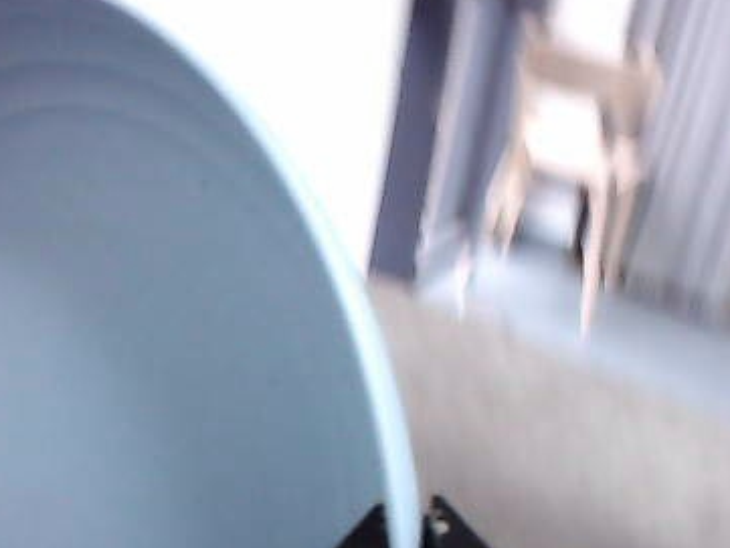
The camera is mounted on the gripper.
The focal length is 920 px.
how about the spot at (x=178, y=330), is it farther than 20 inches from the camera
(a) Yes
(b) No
b
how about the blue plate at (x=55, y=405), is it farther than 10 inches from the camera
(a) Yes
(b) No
b
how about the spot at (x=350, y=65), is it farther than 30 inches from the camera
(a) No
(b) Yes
b
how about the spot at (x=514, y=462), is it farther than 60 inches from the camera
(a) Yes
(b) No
b
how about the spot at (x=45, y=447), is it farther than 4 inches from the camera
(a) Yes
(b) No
a
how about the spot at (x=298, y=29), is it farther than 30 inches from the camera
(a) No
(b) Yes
b
